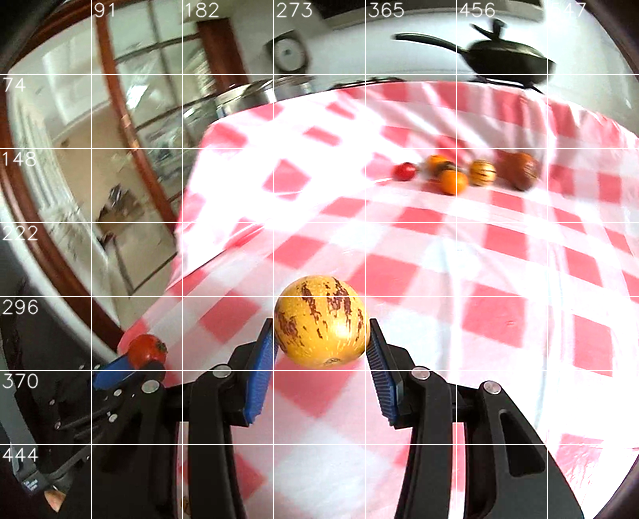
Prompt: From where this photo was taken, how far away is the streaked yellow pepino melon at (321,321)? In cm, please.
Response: About 9.7 cm

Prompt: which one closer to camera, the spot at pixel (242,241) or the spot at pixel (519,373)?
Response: The spot at pixel (519,373)

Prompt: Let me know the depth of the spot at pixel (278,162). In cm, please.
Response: About 33.6 cm

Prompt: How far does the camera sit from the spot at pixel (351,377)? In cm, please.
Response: About 16.1 cm

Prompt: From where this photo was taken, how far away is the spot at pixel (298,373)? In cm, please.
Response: About 17.4 cm

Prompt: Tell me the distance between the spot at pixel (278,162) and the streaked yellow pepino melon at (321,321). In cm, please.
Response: About 30.2 cm

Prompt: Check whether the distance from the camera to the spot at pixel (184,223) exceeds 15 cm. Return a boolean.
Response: True

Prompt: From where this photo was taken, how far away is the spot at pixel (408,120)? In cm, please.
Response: About 39.4 cm

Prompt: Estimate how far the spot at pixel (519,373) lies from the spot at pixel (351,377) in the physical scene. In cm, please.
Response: About 12.8 cm

